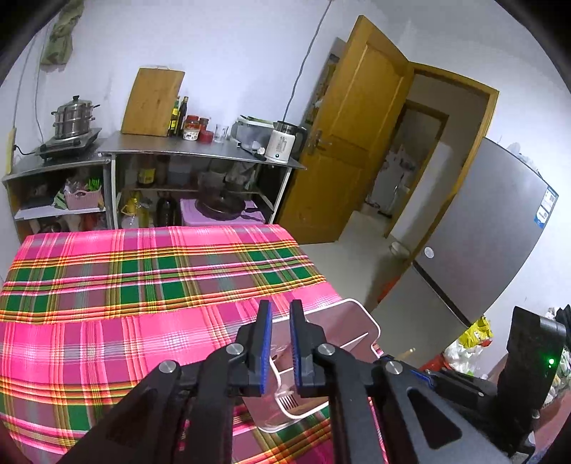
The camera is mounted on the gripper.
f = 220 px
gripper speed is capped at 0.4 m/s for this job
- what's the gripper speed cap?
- 0.4 m/s
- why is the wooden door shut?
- it's not shut, the wooden door is standing open.
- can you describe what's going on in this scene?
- a black gripper is held over a table with a pink plaid tablecloth, next to a pale pink plastic basket. behind it there's a metal counter with a pot, bottles and jars, plus an open wooden door and a grey fridge on the right. the view is tilted and there are some plastic bags near the fridge.
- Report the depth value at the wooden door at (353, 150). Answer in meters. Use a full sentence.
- Relative to the camera, the wooden door at (353, 150) sits at a depth of 1.535 m.
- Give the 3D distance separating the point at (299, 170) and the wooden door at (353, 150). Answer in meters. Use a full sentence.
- The real-world distance between the point at (299, 170) and the wooden door at (353, 150) is approximately 0.516 m.
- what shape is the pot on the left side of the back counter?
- round, like a cylinder
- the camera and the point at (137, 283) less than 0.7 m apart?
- yep
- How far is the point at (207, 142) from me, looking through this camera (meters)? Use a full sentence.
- The point at (207, 142) lies at roughly 1.192 m from the camera.
